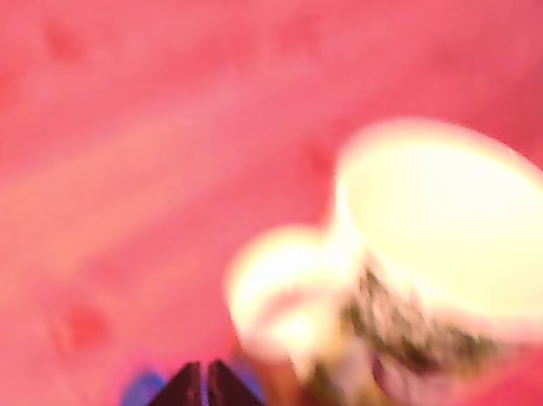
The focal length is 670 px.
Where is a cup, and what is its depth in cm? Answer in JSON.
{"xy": [449, 261], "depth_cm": 26.1}
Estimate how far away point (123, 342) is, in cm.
25.6
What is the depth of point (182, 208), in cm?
30.8
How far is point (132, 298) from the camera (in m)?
0.270
